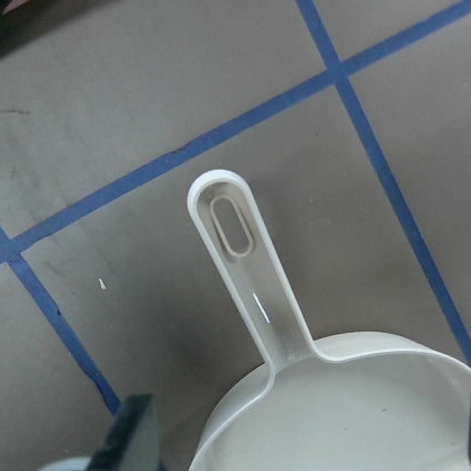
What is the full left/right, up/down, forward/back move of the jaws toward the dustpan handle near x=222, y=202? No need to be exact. 2 inches to the left; 2 inches up; 8 inches forward
